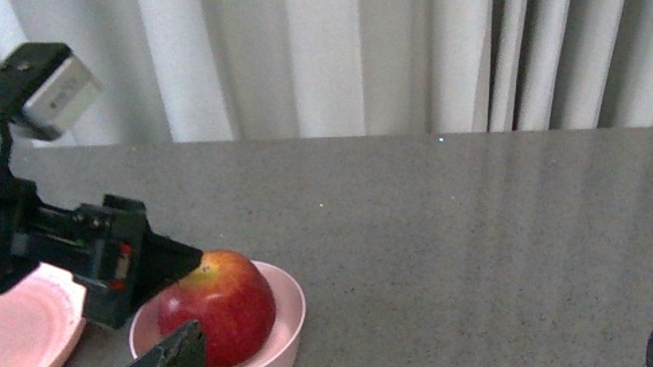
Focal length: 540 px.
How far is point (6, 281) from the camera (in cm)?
26.6
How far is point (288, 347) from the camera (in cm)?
36.6
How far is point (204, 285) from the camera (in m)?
0.358
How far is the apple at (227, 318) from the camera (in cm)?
37.2
